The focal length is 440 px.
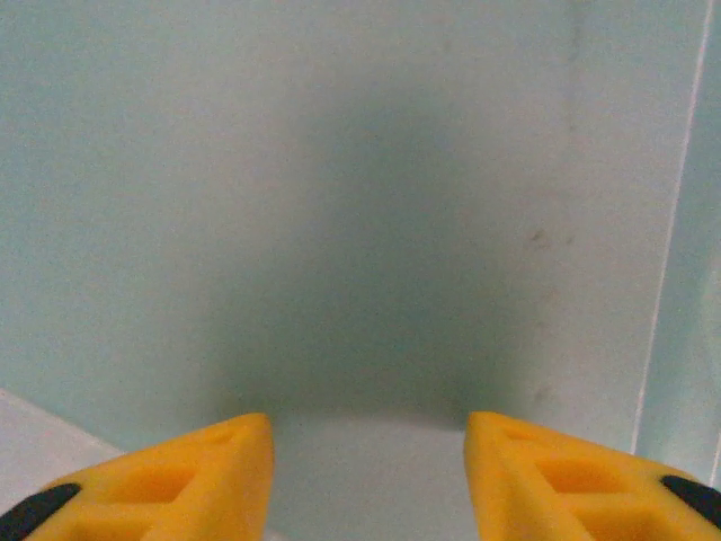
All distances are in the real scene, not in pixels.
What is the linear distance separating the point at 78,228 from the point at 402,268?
67mm

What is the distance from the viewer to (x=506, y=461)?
0.069 m

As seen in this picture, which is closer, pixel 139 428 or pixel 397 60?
pixel 397 60

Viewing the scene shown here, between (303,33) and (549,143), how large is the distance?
0.163ft

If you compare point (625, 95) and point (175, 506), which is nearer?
point (175, 506)

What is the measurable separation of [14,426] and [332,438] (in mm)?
75

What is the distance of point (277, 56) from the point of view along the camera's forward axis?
0.080 m

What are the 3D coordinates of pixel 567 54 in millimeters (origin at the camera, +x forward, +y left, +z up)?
(79, -37, 39)

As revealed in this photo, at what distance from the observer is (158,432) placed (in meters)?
0.102

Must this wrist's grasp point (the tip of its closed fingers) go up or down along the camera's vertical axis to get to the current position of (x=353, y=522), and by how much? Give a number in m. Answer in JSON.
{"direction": "down", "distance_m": 0.027}

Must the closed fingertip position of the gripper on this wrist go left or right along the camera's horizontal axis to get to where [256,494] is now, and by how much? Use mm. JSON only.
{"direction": "left", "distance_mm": 21}

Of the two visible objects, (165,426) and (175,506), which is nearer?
(175,506)

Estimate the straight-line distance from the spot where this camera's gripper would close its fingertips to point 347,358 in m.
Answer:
0.016

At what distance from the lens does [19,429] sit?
0.338ft

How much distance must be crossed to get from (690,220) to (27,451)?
0.509ft

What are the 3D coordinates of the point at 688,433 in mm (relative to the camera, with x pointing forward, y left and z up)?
(99, -74, -37)

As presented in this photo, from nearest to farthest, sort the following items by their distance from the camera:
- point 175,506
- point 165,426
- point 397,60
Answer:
1. point 175,506
2. point 397,60
3. point 165,426

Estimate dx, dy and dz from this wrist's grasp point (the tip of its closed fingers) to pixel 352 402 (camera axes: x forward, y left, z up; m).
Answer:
(0.005, 0.004, 0.005)

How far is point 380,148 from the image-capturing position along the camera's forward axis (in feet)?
0.276

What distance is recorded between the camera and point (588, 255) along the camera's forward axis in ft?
0.292

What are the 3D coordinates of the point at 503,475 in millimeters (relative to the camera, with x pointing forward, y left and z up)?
(70, -23, -33)

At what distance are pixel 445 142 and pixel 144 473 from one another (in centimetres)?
7.7

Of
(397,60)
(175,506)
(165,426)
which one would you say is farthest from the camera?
(165,426)

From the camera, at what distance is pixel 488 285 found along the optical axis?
91 millimetres

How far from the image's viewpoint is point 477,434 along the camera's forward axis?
0.276ft

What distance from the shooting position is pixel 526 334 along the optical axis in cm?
9.4
